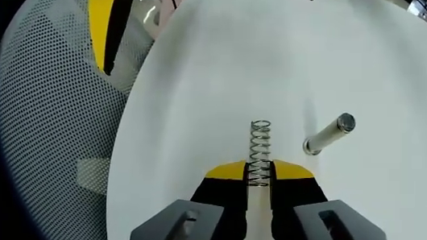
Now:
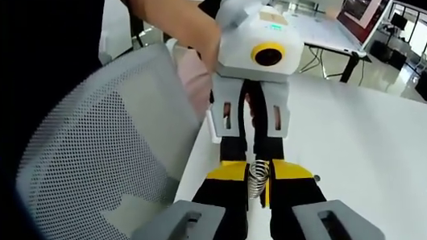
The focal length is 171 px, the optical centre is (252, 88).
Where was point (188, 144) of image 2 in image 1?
[136, 75]
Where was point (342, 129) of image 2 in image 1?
[369, 37]
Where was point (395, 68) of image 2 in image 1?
[405, 0]
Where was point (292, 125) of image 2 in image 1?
[296, 26]
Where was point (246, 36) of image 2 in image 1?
out of view
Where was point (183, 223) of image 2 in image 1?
on the gripper
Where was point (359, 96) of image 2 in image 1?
[380, 5]
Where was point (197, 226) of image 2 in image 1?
on the gripper
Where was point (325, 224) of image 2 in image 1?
on the gripper
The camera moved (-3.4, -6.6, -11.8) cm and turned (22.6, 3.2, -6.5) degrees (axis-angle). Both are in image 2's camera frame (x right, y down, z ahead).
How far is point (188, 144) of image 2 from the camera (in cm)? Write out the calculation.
Same point in image 1: (136, 75)
Lens distortion: too large to triangulate
Estimated depth ~ 27.6 cm
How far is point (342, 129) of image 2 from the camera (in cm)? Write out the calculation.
Same point in image 1: (369, 37)
Lens distortion: too large to triangulate
Estimated depth ~ 36.2 cm
